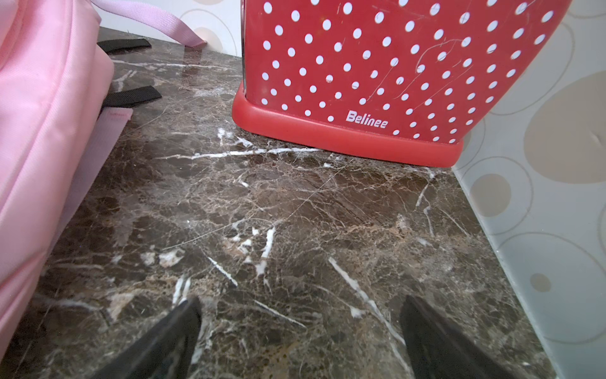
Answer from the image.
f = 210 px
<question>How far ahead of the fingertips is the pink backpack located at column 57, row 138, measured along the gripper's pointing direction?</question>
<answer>Approximately 6.1 cm</answer>
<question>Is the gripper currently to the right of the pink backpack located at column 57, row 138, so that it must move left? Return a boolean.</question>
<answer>True</answer>
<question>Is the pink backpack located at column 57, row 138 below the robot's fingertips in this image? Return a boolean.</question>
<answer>False</answer>
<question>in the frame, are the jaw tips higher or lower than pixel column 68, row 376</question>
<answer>Higher</answer>
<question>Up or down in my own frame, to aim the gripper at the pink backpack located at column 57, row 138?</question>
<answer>Up</answer>
